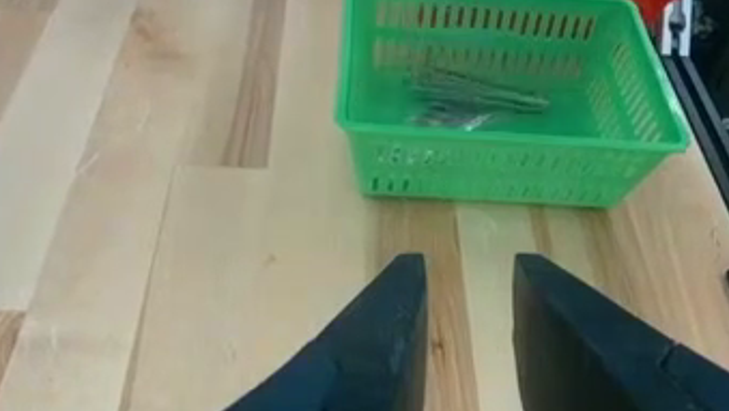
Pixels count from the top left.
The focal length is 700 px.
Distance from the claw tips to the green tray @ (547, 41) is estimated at 0.291 meters.
